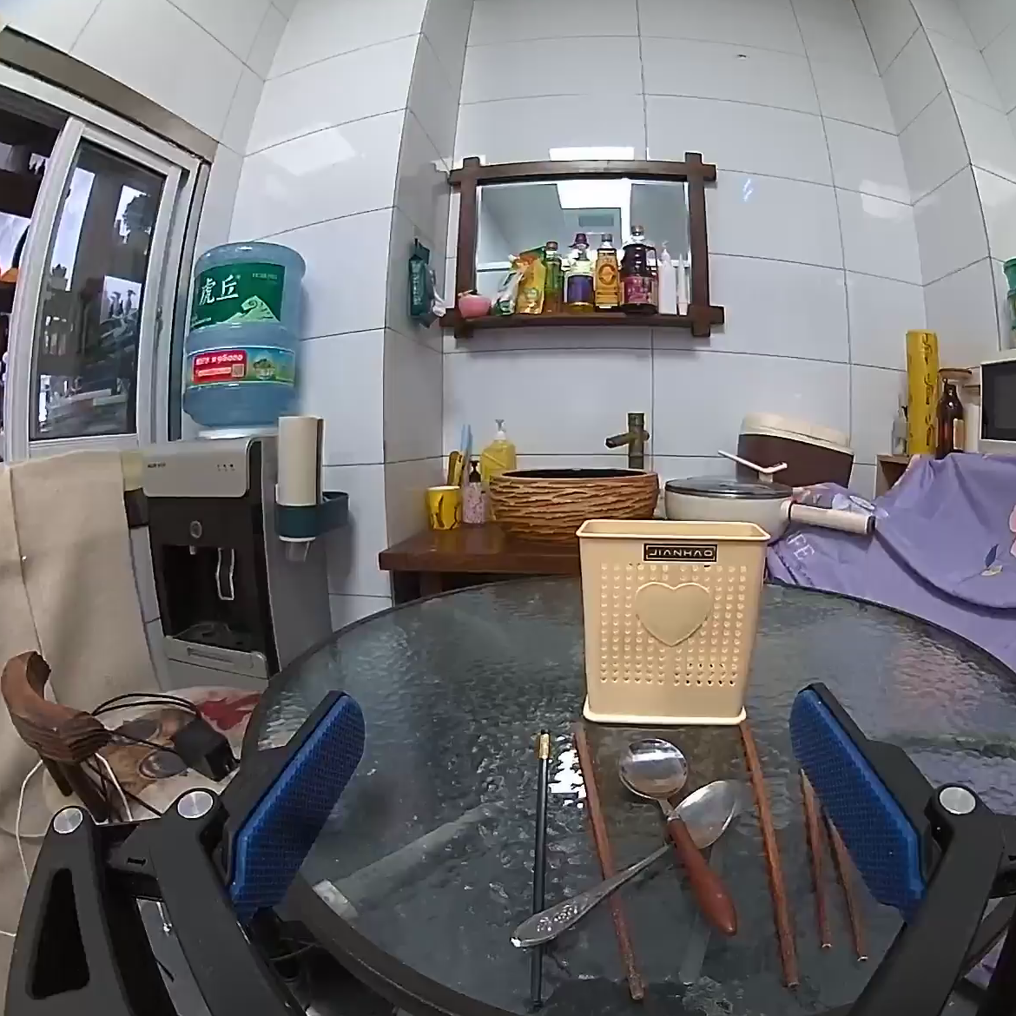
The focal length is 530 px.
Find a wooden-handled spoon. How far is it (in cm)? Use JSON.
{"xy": [702, 878], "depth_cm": 22.1}
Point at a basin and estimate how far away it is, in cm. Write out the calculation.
Location: (574, 489)
Edges: (491, 506), (656, 506)
Apparent size = 656 - 491 = 165 px
Real size ≈ 35.8 cm
Depth = focal length × real size / apparent size = 530 × 35.8 / 165 = 115.0 cm
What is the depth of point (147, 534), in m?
0.858
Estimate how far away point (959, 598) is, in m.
0.770
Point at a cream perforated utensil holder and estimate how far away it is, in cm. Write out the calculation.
Location: (670, 623)
Edges: (584, 621), (756, 624)
Apparent size = √((756 - 584)² + (624 - 621)²) = 172 px
Real size ≈ 13.1 cm
Depth = focal length × real size / apparent size = 530 × 13.1 / 172 = 40.4 cm
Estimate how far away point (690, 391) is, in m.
1.421
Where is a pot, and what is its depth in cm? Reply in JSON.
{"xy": [722, 496], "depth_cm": 103.1}
